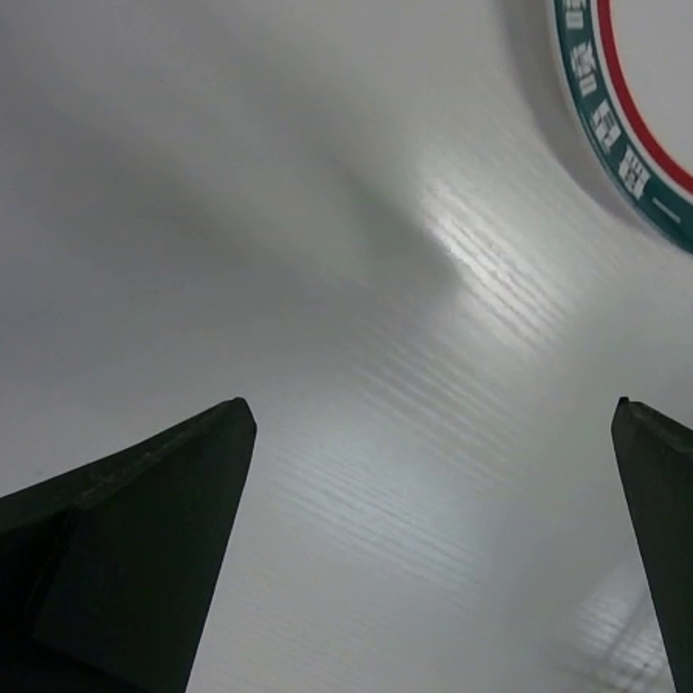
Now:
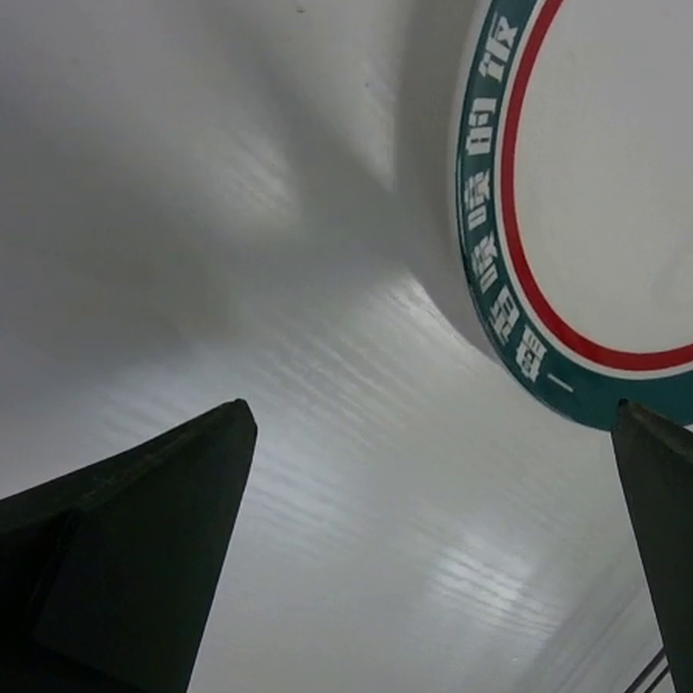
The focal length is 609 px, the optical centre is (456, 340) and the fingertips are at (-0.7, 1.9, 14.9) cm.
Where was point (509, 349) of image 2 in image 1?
[611, 160]
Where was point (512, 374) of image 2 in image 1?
[615, 186]
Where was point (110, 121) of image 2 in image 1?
out of view
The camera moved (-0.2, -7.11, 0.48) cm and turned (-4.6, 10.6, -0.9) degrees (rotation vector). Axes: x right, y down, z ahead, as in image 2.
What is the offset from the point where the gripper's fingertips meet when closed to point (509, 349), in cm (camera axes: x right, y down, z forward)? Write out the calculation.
In image 1: (611, 160)
Lens distortion: small
With the camera's turn undone = (611, 160) rotated by (4.6, -10.6, 0.9) degrees = (501, 113)
Parallax in y = 113 - 349 = -236 px
Pixels from centre = 113 - 340 = -227 px
Depth = (focal length * move down - pixels from centre * move ahead) / parallax = (609 * (-7.11) - (-227) * 0.48) / (-236) = (-4329.99 - (-108.96)) / (-236) = -4221.03 / (-236) = 17.9 cm
Right of the camera = (x - centre x) * depth / focal length = (509 - 456) * 17.9 / 609 = 1.6 cm
Down from the camera = (y - centre y) * depth / focal length = (349 - 340) * 17.9 / 609 = 0.3 cm
From the fingertips = (right, down, depth) - fingertips = (1.6, 0.3, 17.9) - (-0.7, 1.9, 14.9) = (2.3, -1.6, 3.0) cm
Between the fingers? no
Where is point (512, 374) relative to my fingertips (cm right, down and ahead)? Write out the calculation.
In image 1: (615, 186)
Lens distortion: small
With the camera's turn undone = (615, 186) rotated by (4.6, -10.6, 0.9) degrees = (504, 140)
Parallax in y = 140 - 374 = -234 px
Pixels from centre = 140 - 340 = -200 px
Depth = (focal length * move down - pixels from centre * move ahead) / parallax = (609 * (-7.11) - (-200) * 0.48) / (-234) = (-4329.99 - (-96)) / (-234) = -4233.99 / (-234) = 18.1 cm
Right of the camera = (x - centre x) * depth / focal length = (512 - 456) * 18.1 / 609 = 1.7 cm
Down from the camera = (y - centre y) * depth / focal length = (374 - 340) * 18.1 / 609 = 1.0 cm
From the fingertips = (right, down, depth) - fingertips = (1.7, 1.0, 18.1) - (-0.7, 1.9, 14.9) = (2.4, -0.9, 3.2) cm
Between the fingers? no
